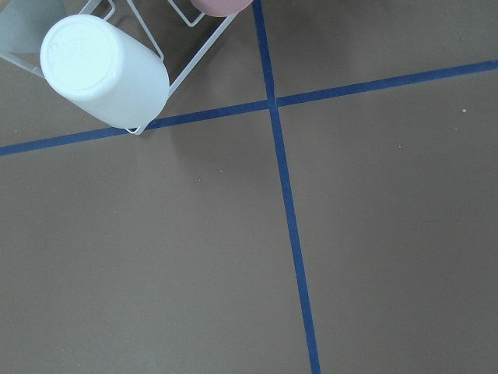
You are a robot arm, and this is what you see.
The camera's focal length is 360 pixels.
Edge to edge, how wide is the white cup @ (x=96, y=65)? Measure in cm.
5.9 centimeters
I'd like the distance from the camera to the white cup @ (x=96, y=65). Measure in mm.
234 millimeters
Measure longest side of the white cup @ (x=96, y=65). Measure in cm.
9.5 centimeters
